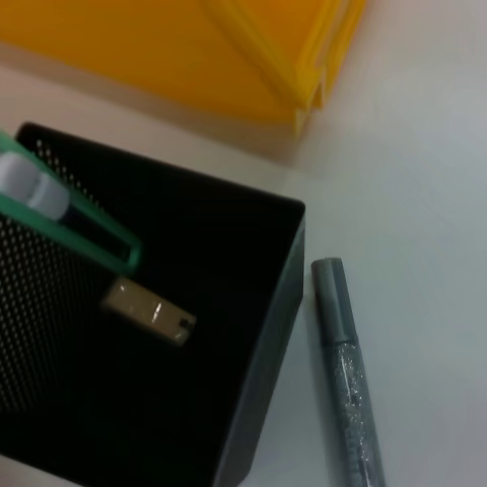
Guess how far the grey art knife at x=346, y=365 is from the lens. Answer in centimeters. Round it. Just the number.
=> 22
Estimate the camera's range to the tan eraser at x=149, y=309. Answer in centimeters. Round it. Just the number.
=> 22
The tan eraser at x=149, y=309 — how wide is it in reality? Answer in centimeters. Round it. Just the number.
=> 1
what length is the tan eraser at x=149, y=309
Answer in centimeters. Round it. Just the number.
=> 3
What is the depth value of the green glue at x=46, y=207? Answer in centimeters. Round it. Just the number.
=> 17
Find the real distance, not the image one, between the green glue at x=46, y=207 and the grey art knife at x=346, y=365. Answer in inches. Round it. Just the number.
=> 5
